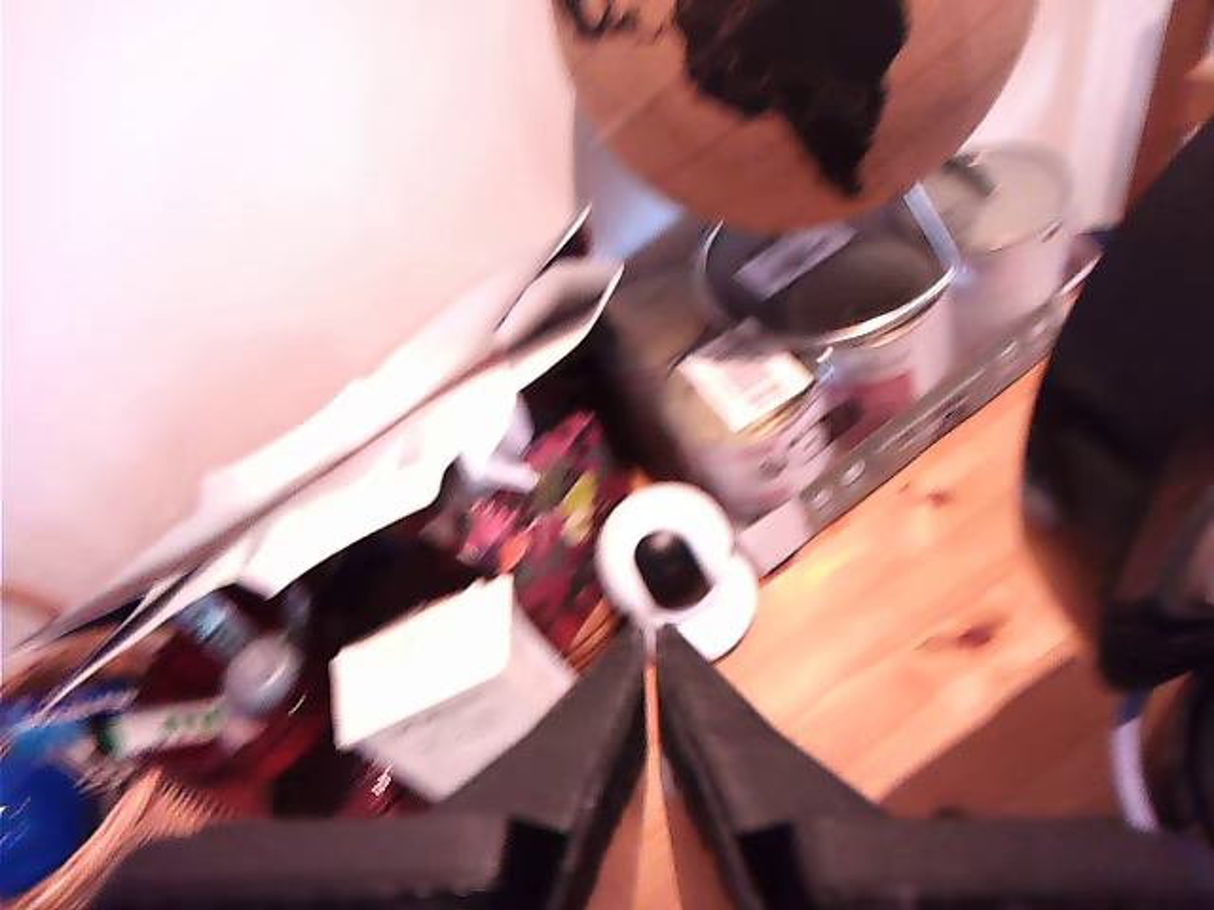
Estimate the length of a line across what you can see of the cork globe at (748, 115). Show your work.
Physical span ≈ 20.8 cm
Edges: (587, 115), (983, 115)
Span in the image = 983 - 587 = 396 px
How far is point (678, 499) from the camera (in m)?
0.533
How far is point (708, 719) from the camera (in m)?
0.099
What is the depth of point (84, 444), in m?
0.572
